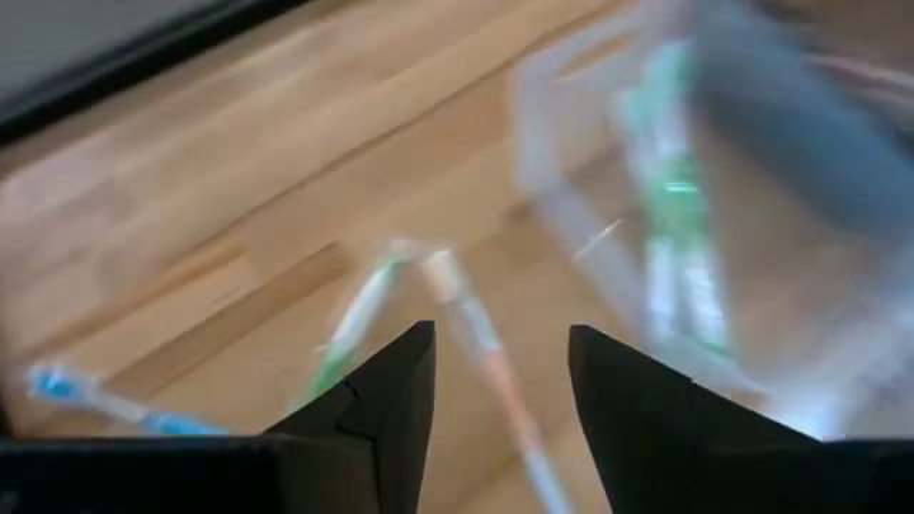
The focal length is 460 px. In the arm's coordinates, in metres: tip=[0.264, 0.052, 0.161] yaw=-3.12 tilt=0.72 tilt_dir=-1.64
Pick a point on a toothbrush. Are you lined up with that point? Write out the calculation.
Toothbrush: pixel (62, 387)
Going straight down, the gripper lands at: (456, 399)
Error right in the image ~ -0.217 m
Error up in the image ~ 0.004 m
Image right, in the arm's axes = (cos(yaw), sin(yaw)) = (cos(-3.12), sin(-3.12)) = (-1.000, -0.022)
Image up, in the arm's axes = (-sin(yaw), cos(yaw)) = (0.022, -1.000)
Move = error right * image right + error up * image up = -0.217 * (-1.000, -0.022) + 0.004 * (0.022, -1.000) = (0.217, 0.001) m
Target = tip + move = (0.264, 0.052) + (0.217, 0.001) = (0.481, 0.053) m
Distance to move = sqrt(0.217**2 + 0.001**2) = 0.217 m
Lined up (within 0.02 m)? 0.217 >= 0.02, so no
